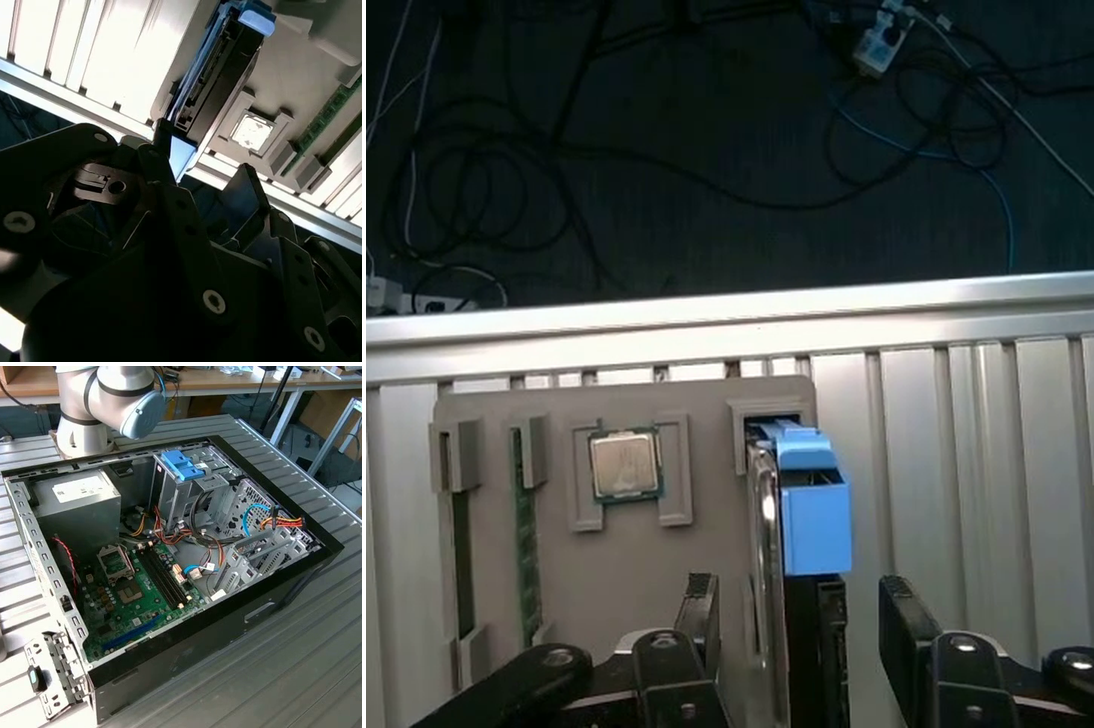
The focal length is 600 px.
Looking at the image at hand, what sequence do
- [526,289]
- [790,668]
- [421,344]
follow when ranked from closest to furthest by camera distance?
[790,668], [421,344], [526,289]

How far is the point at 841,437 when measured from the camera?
335 mm

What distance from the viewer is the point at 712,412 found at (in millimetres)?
329

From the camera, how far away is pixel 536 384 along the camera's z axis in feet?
1.101

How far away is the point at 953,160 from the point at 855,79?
0.829ft

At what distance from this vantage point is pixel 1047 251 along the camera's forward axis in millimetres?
1182

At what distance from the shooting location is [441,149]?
1.177 meters

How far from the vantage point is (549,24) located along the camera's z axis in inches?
46.44

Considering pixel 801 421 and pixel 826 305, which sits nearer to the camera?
pixel 801 421

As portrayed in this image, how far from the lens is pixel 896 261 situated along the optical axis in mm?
1175

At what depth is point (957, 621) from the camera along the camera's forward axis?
1.086ft

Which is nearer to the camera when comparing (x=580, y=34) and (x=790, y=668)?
(x=790, y=668)

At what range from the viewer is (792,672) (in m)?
0.179

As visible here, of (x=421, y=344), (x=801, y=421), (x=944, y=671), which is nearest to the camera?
(x=944, y=671)

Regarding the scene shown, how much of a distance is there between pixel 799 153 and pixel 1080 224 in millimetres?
586

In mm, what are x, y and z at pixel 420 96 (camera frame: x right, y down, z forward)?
(-600, -519, 1182)

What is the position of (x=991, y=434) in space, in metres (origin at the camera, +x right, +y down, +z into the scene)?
(0.150, 0.040, 0.336)

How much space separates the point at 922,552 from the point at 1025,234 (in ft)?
3.425

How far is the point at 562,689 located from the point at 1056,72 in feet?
4.718

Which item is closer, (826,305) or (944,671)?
(944,671)

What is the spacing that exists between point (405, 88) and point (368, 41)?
117 mm

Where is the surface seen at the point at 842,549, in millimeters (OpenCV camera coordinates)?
(33, 55, 175)

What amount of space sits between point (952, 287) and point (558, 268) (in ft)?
3.123
